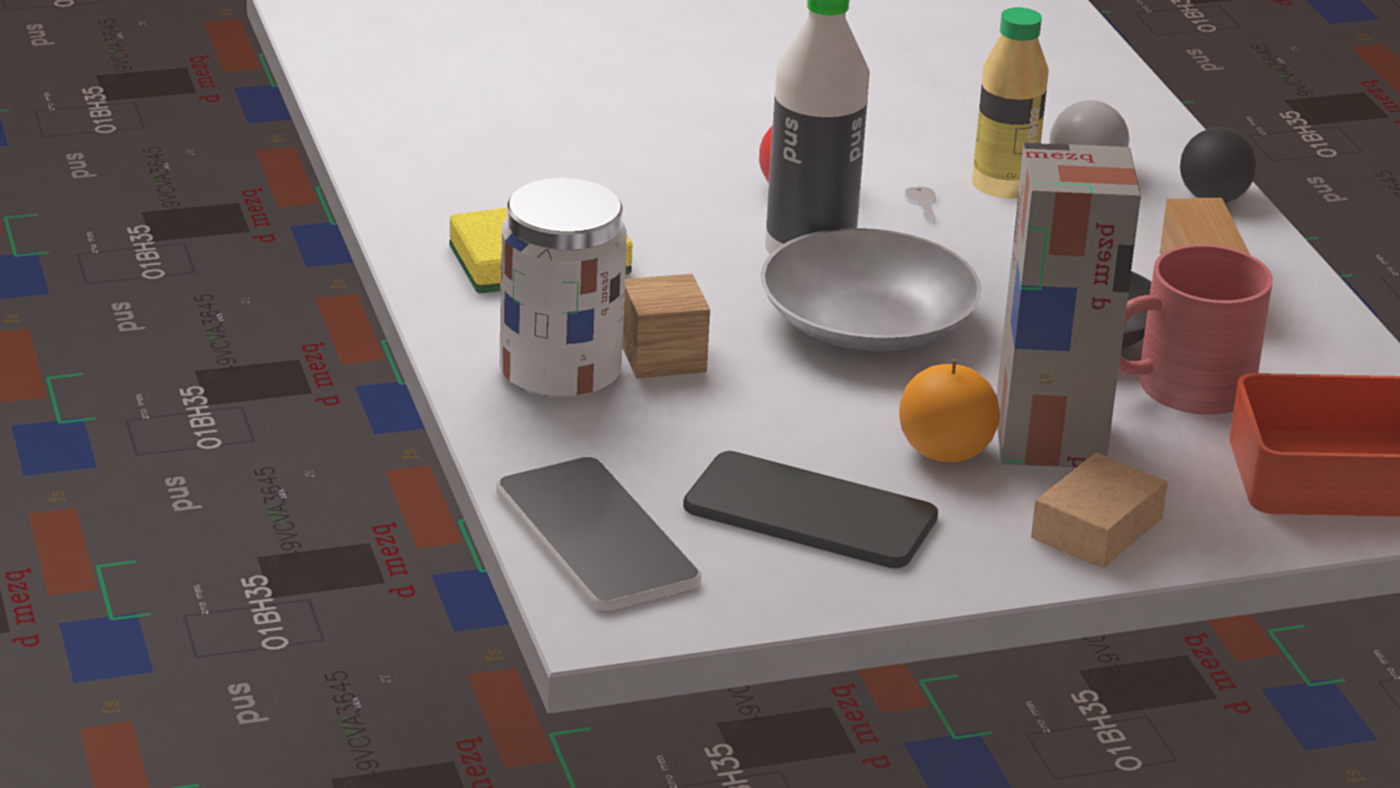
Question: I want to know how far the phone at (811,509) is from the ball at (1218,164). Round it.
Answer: 2 feet

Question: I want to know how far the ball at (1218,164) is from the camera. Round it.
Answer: 8 feet

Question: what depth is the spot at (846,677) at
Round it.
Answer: 11 feet

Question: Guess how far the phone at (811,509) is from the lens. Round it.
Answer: 7 feet

